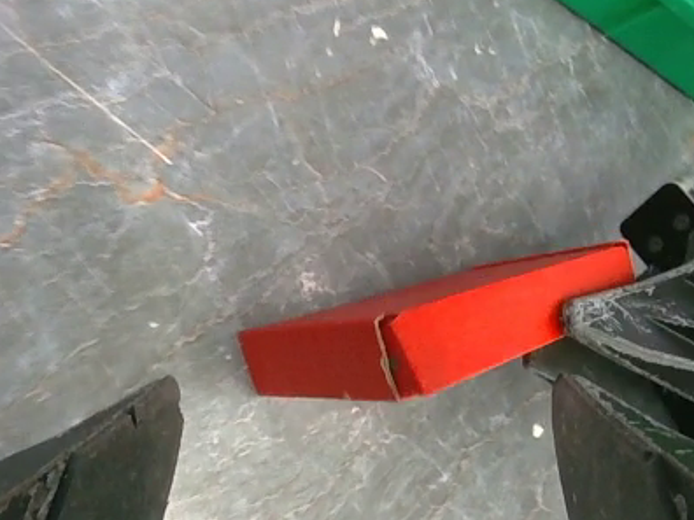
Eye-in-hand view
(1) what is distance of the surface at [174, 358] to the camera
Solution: 0.23 m.
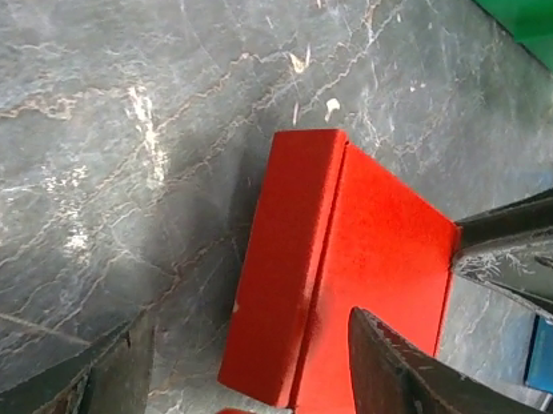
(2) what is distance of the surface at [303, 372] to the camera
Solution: 0.15 m.
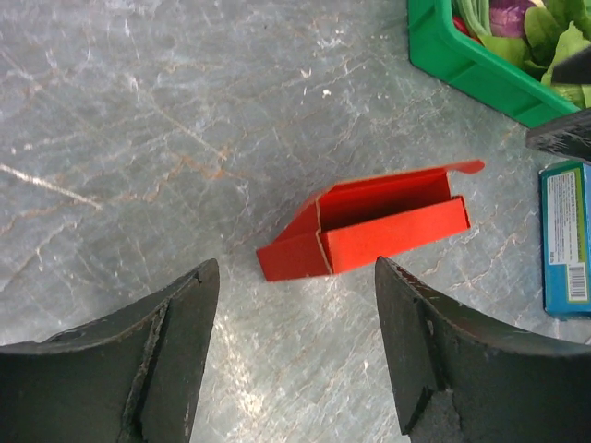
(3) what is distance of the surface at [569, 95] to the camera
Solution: 0.43 m.
